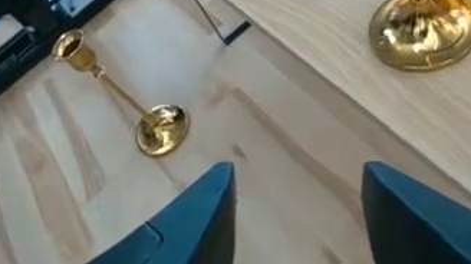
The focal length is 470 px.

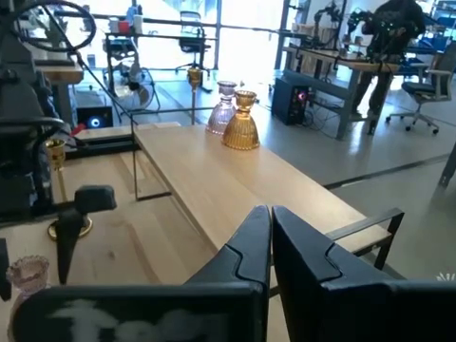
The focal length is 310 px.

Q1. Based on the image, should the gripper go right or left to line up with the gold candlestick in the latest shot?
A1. left

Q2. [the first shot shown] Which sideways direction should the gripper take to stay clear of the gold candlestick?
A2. right

